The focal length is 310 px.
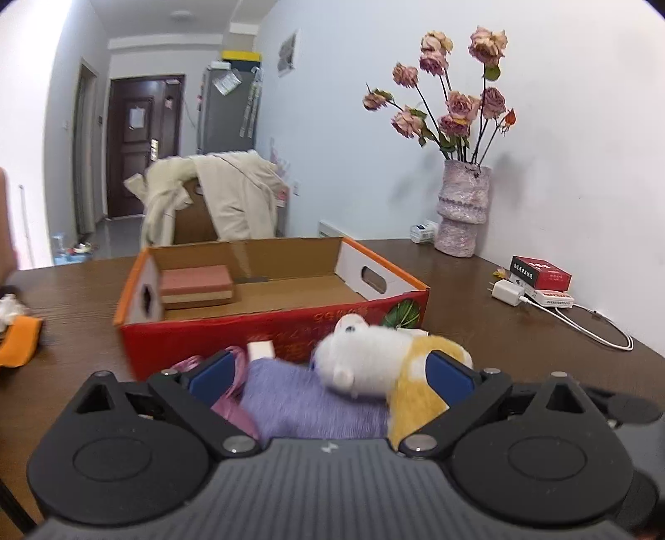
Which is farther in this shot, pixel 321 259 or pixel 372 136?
pixel 372 136

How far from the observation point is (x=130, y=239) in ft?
9.657

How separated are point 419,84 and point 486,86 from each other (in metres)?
0.293

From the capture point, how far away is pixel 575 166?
0.495m

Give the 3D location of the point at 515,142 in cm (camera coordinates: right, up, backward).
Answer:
(46.0, 33.5, -62.4)

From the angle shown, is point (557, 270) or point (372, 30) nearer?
point (557, 270)

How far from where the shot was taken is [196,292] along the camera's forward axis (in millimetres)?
388

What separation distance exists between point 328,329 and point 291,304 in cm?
13.4

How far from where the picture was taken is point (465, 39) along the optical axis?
66.1cm

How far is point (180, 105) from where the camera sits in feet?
11.830

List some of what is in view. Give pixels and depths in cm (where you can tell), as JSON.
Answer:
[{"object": "small red packet", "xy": [540, 272], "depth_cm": 50.3}, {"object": "pink sponge block", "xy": [195, 285], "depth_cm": 39.2}, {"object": "orange cloth", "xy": [17, 341]}, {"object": "purple knitted cloth", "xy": [299, 399], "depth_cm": 21.7}, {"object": "red cardboard box", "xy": [270, 328], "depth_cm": 28.2}]

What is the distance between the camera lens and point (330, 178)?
1522mm

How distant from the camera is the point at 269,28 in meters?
2.270

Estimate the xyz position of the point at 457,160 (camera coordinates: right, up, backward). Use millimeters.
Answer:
(302, 282, -668)

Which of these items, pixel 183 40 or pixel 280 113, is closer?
pixel 280 113

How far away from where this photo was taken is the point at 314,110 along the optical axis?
1598mm

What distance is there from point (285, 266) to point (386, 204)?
0.743m

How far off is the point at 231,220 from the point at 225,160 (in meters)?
0.236
